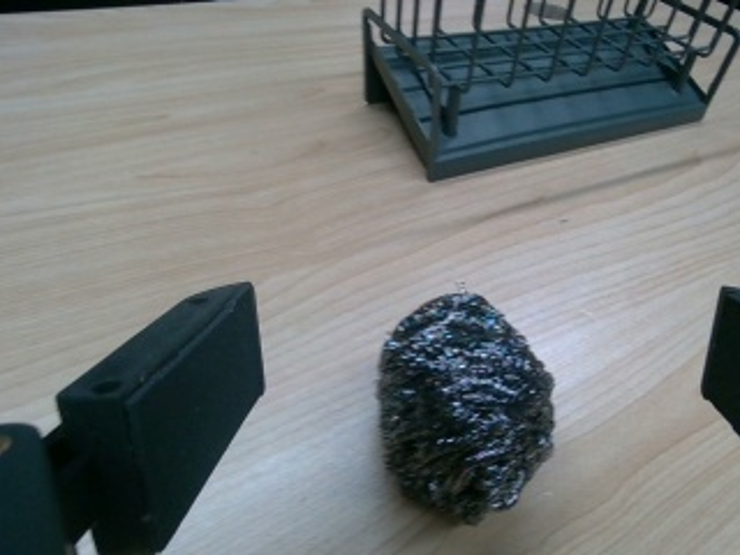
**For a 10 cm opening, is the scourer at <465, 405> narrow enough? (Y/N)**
Y

